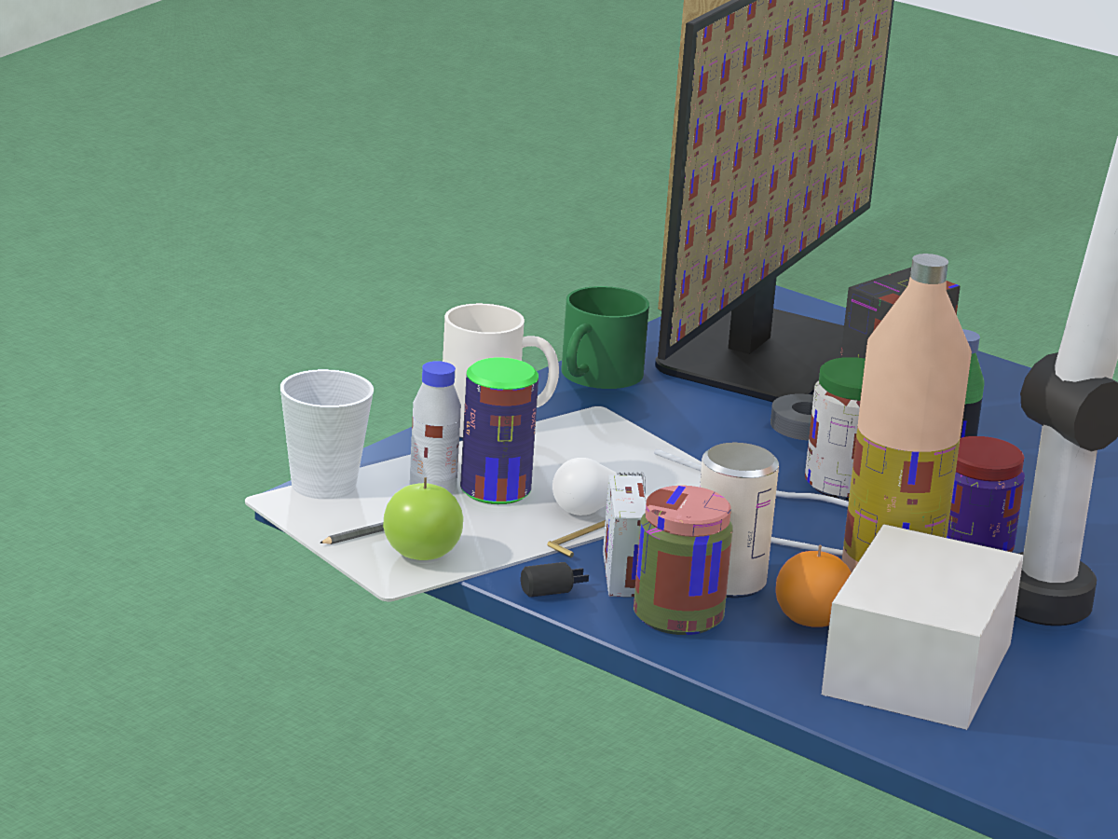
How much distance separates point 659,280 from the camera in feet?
17.52

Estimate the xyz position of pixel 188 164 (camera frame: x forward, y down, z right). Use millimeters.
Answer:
(5788, -539, -784)

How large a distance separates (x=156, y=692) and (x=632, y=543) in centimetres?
157.8

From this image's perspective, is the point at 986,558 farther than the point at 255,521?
No

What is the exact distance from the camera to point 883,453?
7.598 ft

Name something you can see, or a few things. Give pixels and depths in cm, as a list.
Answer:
- bottle (909, 415): 229.4 cm
- charger (551, 579): 234.7 cm

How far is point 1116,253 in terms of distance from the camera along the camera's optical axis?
7.402 feet

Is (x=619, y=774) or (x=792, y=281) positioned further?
(x=792, y=281)

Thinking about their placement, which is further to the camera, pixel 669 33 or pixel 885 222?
pixel 669 33

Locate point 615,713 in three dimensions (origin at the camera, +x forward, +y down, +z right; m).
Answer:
(3.798, 0.408, 0.078)

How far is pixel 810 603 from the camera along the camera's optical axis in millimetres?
2304

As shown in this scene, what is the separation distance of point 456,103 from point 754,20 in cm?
371.6

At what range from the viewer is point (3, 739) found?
3.63m

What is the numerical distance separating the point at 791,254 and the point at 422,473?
56.3 cm

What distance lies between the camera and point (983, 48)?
6993mm

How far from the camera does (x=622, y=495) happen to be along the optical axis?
7.787ft

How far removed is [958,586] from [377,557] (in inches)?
20.19

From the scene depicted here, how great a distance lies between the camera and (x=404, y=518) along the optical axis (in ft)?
7.76
